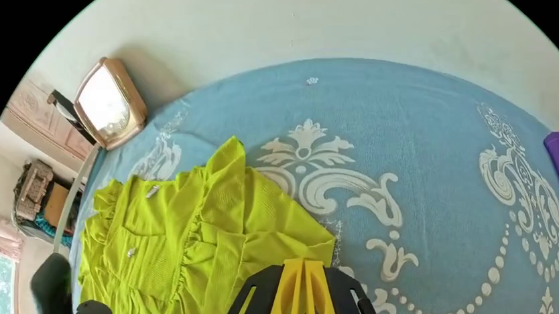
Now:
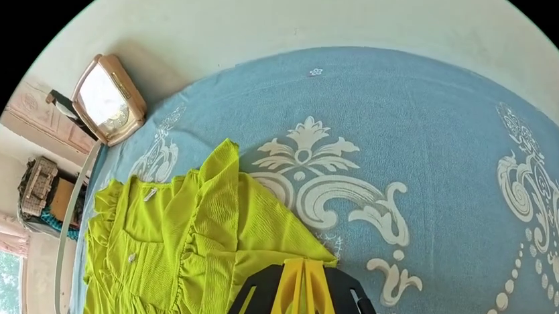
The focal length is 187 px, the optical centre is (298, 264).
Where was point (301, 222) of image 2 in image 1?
[304, 209]
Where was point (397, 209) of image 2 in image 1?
[391, 195]
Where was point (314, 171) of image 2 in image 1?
[313, 165]
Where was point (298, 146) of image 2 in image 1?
[298, 144]
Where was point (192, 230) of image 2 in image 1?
[197, 219]
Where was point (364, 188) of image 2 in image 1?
[360, 178]
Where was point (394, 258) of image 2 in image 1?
[390, 238]
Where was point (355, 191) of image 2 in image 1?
[352, 181]
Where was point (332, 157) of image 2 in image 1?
[330, 153]
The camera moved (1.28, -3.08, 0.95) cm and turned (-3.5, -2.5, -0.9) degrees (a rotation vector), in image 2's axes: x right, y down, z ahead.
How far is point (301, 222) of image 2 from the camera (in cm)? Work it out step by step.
Match in image 1: (304, 209)
Lens distortion: small
Corrected for the turn = (304, 209) rotated by (3.5, 2.5, 0.9) degrees = (313, 196)
Parallax in y = 196 - 222 = -26 px
Pixels from centre = 196 - 264 = -68 px
Depth = (focal length * move down - pixels from centre * move ahead) / parallax = (187 * (-3.08) - (-68) * 0.95) / (-26) = (-575.96 - (-64.6)) / (-26) = -511.36 / (-26) = 19.7 cm
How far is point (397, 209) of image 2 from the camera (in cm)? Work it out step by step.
Match in image 1: (391, 195)
Lens distortion: too large to triangulate
Depth by eye ~ 16.7 cm
